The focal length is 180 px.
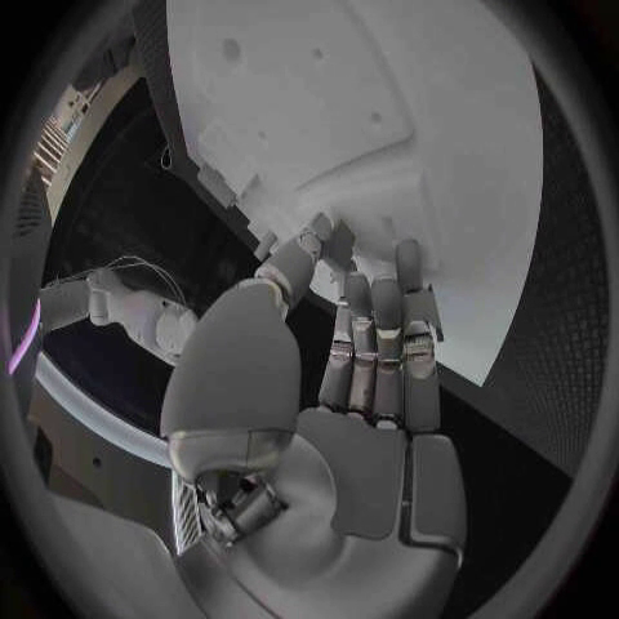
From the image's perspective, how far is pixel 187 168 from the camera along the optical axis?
0.322 metres

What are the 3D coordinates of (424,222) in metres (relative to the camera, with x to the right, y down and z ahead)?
(0.059, -0.036, 0.075)

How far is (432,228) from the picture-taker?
0.078 metres

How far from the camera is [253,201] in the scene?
9.03 inches

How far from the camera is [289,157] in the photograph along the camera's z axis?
103mm

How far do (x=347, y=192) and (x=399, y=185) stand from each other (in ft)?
0.122

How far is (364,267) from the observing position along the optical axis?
0.166 metres

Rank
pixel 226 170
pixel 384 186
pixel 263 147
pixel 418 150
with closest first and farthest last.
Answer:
pixel 418 150 → pixel 384 186 → pixel 263 147 → pixel 226 170

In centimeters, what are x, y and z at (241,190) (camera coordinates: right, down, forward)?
(-7.9, -11.0, 17.2)

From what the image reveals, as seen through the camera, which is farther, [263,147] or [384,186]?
[263,147]

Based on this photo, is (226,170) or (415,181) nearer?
(415,181)

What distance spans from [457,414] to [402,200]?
375mm

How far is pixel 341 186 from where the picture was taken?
0.346 ft

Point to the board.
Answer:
[387,116]

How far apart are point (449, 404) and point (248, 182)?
45.2cm

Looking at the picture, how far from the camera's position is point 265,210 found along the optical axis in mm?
228

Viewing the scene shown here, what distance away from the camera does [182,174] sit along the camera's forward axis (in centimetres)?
39.3

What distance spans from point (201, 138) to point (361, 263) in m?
0.192
